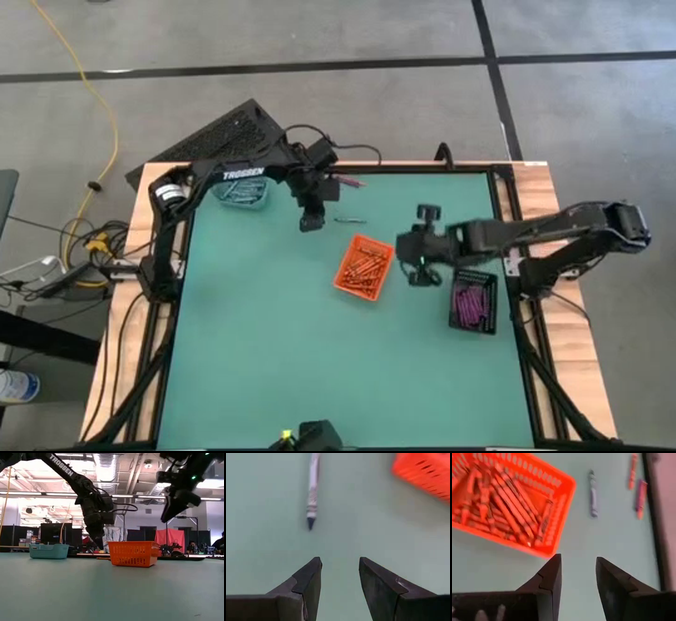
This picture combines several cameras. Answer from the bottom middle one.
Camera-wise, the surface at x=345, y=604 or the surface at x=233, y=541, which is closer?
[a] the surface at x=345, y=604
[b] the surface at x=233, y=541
[b] the surface at x=233, y=541

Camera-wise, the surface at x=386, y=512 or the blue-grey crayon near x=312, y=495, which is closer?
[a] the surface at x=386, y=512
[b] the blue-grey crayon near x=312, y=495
[b] the blue-grey crayon near x=312, y=495

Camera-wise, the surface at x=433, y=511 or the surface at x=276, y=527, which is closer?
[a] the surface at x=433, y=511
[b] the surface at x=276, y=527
[b] the surface at x=276, y=527

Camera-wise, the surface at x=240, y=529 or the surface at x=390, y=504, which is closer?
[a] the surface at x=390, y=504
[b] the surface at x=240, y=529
[b] the surface at x=240, y=529

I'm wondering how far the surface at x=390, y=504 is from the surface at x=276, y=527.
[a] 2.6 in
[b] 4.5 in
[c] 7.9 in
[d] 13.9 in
[b] 4.5 in

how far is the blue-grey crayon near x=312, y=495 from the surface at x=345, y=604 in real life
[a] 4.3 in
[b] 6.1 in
[a] 4.3 in

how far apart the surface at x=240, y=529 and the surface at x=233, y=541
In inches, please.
0.4 in

